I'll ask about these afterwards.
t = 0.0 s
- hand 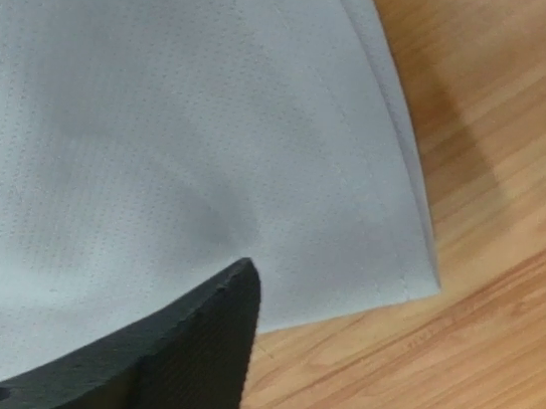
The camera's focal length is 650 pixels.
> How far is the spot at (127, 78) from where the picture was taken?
13.8 centimetres.
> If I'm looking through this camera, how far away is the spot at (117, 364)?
9.3 centimetres.
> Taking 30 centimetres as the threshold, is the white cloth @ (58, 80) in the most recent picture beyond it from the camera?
No.
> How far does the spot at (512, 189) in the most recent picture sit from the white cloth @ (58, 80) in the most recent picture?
10.4 centimetres.
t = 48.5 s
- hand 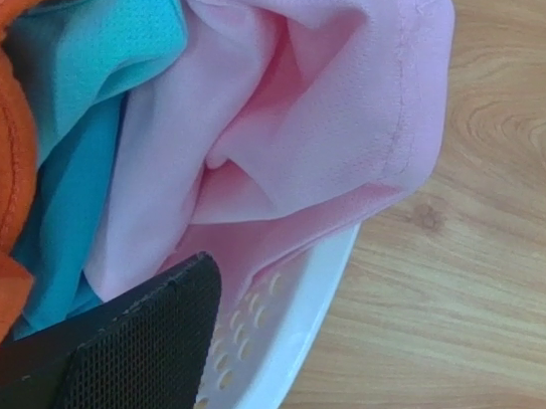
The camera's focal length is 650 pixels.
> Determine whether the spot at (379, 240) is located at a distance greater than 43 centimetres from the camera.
No.
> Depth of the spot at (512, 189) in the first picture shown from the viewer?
15.6 centimetres.
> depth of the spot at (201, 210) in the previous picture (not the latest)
15.6 centimetres.
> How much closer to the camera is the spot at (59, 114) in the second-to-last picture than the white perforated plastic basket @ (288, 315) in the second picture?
5.5 centimetres.
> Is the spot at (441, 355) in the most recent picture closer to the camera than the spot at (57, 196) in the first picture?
No.
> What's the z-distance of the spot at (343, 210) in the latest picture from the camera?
18.9 centimetres.
